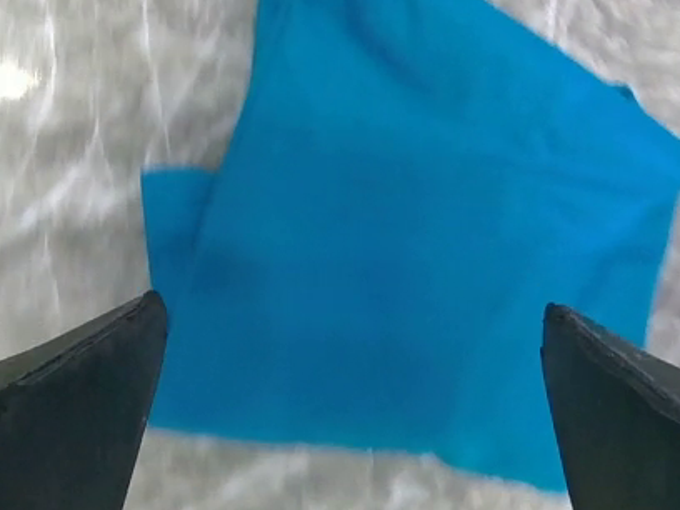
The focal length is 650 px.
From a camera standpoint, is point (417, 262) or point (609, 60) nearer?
point (417, 262)

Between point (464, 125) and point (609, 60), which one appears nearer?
point (464, 125)

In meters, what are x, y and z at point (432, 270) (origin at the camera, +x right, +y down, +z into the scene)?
(0.040, 0.007, 0.280)

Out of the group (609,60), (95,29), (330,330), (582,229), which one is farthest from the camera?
(609,60)

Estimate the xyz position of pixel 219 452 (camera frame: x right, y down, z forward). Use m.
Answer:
(-0.051, 0.085, 0.285)

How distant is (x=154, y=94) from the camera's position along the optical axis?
24.7 cm

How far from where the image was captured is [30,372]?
101 mm

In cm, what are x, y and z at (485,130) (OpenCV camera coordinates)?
(6.4, -5.4, 28.2)

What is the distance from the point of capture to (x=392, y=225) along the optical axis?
27.3 cm

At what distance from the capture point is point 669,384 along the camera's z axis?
9.3 centimetres

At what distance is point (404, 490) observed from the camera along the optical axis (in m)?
0.328

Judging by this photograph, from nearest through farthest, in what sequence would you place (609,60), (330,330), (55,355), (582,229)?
(55,355)
(330,330)
(582,229)
(609,60)

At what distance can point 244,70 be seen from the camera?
0.258 m

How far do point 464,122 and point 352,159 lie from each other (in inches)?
2.13

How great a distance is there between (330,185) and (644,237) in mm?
157

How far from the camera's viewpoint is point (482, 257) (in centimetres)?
28.5

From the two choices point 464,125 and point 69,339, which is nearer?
point 69,339

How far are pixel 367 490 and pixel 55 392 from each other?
0.242 meters

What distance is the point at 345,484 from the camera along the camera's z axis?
0.314 metres

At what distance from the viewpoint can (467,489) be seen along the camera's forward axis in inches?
13.58

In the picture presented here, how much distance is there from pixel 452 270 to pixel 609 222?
8.1 centimetres

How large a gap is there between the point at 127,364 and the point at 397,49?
17.8 centimetres

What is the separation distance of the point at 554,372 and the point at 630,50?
262mm
